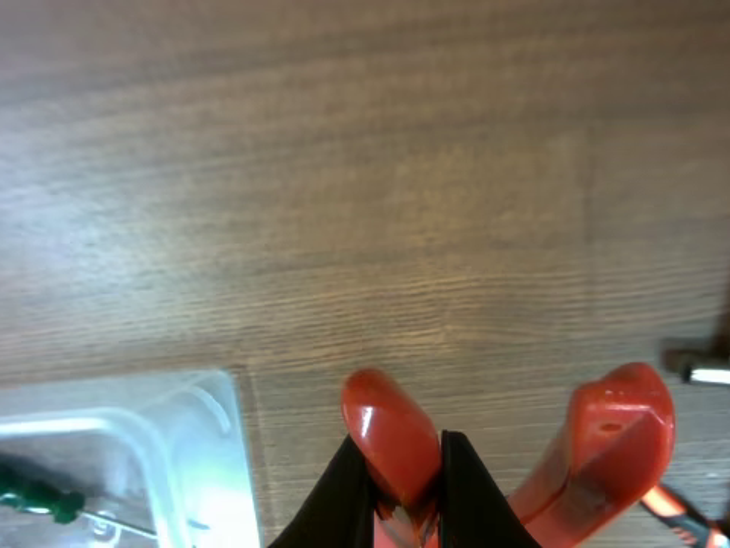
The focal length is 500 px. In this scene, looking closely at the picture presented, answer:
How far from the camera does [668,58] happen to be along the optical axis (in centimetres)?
22.4

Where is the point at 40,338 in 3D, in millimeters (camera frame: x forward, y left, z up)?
(271, 169, -34)

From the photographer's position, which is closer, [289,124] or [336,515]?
[336,515]

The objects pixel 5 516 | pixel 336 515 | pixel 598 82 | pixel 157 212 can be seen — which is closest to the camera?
pixel 336 515

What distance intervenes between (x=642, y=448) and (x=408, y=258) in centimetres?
17.3

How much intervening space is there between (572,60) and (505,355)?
148mm

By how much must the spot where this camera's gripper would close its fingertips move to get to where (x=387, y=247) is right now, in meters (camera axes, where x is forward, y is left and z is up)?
(0.152, -0.004, 0.048)

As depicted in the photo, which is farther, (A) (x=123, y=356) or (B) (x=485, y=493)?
(A) (x=123, y=356)

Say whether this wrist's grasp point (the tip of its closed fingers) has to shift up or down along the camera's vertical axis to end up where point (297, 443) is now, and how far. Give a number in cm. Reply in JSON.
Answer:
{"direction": "down", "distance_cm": 5.4}

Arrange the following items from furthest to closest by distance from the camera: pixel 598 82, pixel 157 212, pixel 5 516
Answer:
pixel 5 516
pixel 157 212
pixel 598 82

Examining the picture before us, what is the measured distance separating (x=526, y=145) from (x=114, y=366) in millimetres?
239

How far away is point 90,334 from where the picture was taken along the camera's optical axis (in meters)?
0.268

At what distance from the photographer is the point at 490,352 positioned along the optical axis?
0.245 m

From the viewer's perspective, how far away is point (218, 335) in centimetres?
26.0

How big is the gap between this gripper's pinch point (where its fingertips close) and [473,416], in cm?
16.7

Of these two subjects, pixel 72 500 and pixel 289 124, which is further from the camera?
pixel 72 500

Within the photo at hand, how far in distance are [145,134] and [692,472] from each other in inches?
12.89

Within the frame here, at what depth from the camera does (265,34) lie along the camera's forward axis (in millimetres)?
244

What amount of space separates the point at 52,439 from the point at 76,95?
0.179 metres

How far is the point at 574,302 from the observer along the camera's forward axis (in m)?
0.239

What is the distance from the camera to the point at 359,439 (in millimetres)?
78

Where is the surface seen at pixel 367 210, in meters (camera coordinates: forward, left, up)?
(0.246, -0.002, 0.031)

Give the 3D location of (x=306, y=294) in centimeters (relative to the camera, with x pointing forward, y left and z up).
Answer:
(25.3, 2.9, -1.0)

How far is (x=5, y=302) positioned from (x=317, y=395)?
170 mm

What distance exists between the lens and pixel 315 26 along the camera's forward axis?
0.791ft

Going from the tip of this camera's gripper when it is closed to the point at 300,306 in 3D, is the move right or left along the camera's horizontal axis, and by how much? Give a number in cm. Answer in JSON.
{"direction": "left", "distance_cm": 4.0}

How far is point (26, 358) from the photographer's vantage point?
0.273 metres
